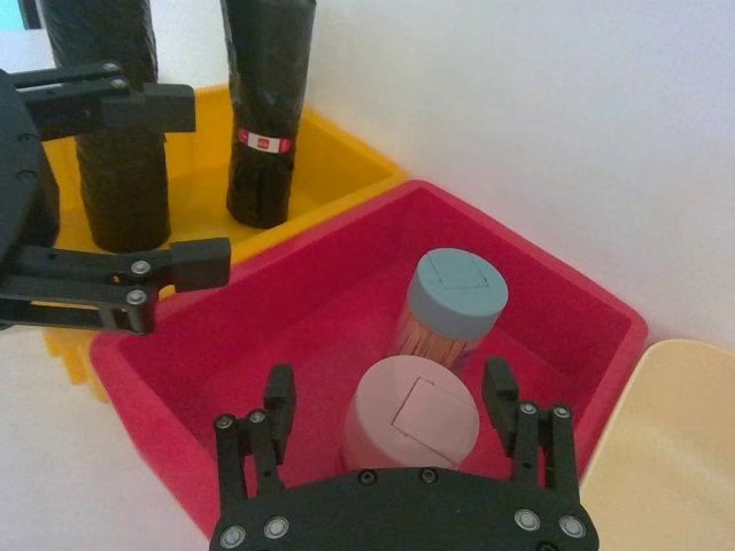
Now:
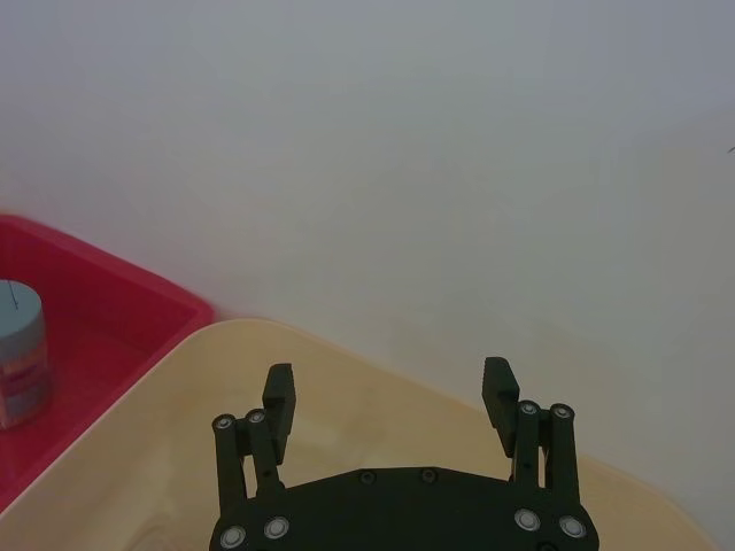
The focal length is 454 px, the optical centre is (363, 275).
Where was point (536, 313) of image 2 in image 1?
out of view
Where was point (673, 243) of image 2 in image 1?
out of view
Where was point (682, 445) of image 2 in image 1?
out of view
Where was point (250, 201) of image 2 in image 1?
out of view
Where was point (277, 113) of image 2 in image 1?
out of view
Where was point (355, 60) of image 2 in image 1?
out of view
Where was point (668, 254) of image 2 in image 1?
out of view
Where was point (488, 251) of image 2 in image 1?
out of view
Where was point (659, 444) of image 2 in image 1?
out of view
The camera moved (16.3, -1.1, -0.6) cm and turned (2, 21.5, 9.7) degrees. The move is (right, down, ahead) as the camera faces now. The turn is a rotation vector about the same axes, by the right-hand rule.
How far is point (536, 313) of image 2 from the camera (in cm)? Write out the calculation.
In image 1: out of view, so can't triangulate
Estimated depth ≈ 22.3 cm
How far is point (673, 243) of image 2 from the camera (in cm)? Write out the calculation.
In image 1: out of view, so can't triangulate
Estimated depth ≈ 18.0 cm
